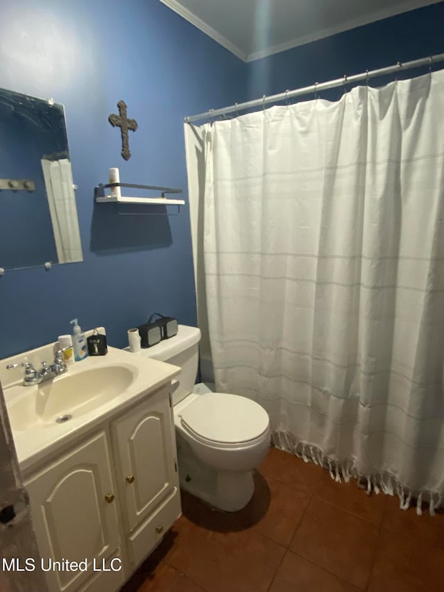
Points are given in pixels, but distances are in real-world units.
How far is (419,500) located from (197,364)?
1.29 meters

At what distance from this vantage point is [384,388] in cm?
162

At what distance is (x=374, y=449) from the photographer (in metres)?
1.69

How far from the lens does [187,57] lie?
6.01 feet

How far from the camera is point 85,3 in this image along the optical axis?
1.31 metres

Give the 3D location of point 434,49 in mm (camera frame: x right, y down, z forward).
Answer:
(1182, -1369, 1798)

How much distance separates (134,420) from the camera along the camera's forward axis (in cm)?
113

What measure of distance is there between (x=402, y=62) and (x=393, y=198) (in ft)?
3.66

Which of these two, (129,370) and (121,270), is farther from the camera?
(121,270)

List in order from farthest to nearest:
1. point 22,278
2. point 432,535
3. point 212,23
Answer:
point 212,23 > point 432,535 > point 22,278

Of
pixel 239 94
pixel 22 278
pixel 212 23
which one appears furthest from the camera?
pixel 239 94

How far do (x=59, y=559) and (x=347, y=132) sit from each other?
1.89 m

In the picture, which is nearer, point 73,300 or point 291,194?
point 73,300

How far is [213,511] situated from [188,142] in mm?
1997

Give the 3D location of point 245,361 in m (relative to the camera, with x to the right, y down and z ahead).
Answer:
(0.15, 0.41, 2.02)

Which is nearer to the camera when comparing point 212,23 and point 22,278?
point 22,278

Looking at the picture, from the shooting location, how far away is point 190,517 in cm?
157

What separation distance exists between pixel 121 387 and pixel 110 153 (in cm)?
104

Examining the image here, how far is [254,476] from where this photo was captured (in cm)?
180

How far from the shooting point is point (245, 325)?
197 cm

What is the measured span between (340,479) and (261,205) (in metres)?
1.55

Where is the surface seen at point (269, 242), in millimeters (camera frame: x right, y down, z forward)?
(258, -290, 1755)

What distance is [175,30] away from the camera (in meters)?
1.74
